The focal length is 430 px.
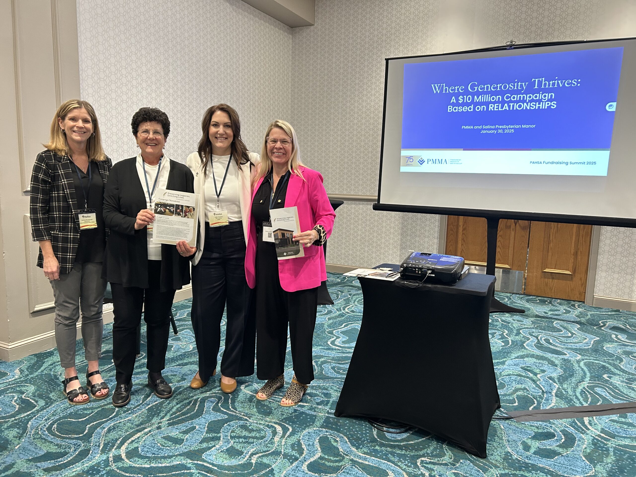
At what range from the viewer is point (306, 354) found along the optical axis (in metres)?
2.24

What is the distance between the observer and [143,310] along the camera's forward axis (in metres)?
2.60

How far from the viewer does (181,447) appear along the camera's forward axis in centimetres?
188

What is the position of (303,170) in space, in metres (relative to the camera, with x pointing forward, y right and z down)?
(2.17, -0.07, -0.34)

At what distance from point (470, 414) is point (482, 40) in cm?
402

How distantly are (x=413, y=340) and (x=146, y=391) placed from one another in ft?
4.87

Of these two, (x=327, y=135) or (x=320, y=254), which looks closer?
(x=320, y=254)

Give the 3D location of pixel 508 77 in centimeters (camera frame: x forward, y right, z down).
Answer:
(346, 153, -129)

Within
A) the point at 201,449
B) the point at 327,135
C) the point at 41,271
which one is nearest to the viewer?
the point at 201,449

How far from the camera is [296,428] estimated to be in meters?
2.04

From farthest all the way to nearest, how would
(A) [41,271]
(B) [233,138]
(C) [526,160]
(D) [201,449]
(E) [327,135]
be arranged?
(E) [327,135]
(C) [526,160]
(A) [41,271]
(B) [233,138]
(D) [201,449]

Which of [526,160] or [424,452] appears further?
[526,160]

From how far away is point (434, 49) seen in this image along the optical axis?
4.71 metres

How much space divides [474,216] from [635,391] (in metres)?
1.64

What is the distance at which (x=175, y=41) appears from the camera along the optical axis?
12.7 ft

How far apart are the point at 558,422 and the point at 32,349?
3169 mm

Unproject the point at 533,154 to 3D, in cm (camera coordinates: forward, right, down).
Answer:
(342, 171, -67)

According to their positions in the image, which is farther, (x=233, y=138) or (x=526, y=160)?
(x=526, y=160)

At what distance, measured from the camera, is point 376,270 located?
6.96ft

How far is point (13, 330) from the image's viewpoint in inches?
108

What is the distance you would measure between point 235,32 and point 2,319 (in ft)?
11.4

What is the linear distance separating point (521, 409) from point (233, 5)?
4475 millimetres

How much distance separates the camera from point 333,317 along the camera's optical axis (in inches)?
149
